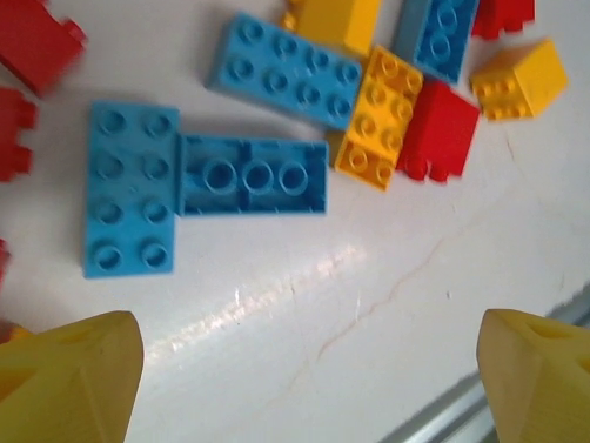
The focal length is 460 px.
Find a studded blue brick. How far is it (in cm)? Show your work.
Position in the image: (437, 15)
Edges: (403, 5), (473, 24)
Size in the image = sqrt((473 - 403)^2 + (24 - 5)^2) = 73 px
Actual size: about 3.8 cm
Distance from the camera = focal length * actual size / size in the image = 460 * 3.8 / 73 = 23.9 cm
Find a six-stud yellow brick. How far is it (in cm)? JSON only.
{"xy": [524, 78], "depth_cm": 25.0}
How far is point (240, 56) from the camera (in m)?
0.187
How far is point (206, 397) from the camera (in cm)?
20.1
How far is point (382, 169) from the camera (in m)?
0.219
